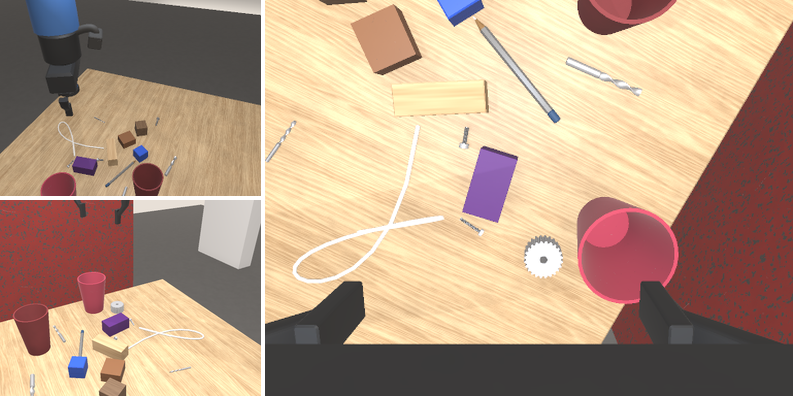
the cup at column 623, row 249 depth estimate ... 42 cm
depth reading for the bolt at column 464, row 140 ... 41 cm
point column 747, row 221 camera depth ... 73 cm
